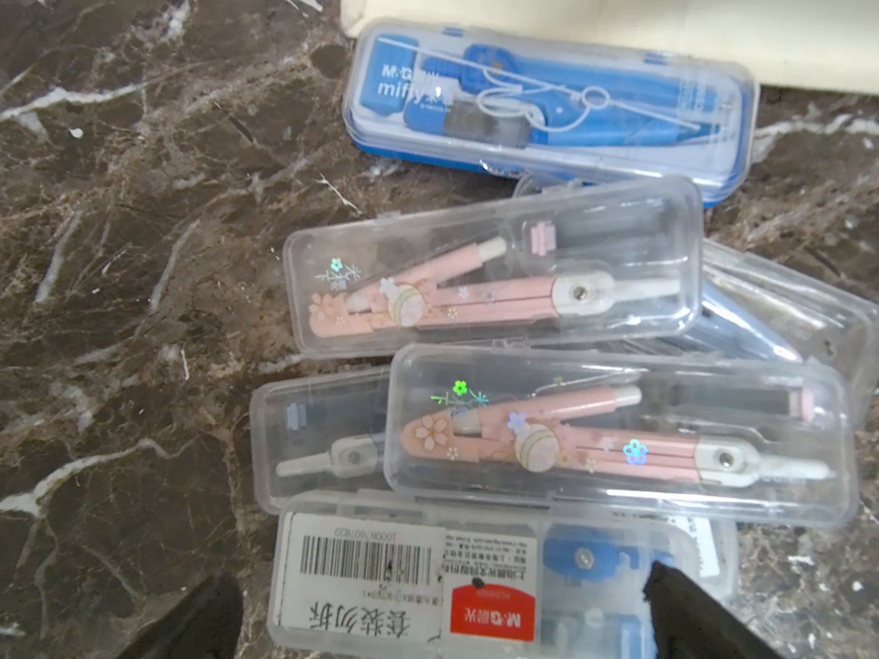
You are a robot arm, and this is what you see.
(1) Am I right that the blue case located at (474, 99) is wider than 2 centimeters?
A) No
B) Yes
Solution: B) Yes
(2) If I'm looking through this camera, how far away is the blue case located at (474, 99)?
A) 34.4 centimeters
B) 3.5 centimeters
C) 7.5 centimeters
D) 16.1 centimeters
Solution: D) 16.1 centimeters
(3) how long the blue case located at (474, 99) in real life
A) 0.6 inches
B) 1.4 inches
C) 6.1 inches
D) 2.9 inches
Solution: C) 6.1 inches
